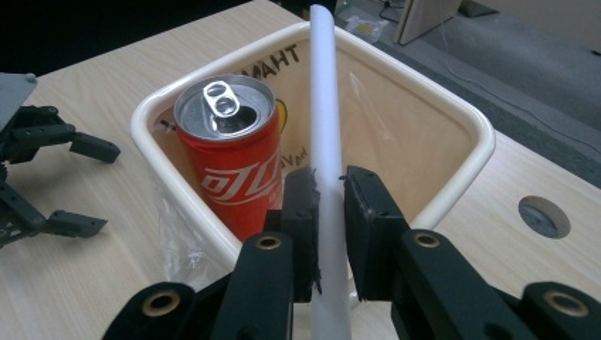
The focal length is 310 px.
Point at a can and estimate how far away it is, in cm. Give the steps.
Pixel: (230, 157)
Edge pixels: (195, 172), (280, 136)
Size in the image = sqrt((280 - 195)^2 + (172 - 136)^2) = 92 px
Real size: about 5.1 cm
Distance from the camera = focal length * real size / size in the image = 310 * 5.1 / 92 = 17.2 cm
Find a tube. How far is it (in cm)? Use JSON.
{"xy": [323, 99], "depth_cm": 12.7}
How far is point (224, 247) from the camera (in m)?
0.125
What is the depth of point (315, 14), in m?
0.171
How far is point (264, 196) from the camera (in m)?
0.196
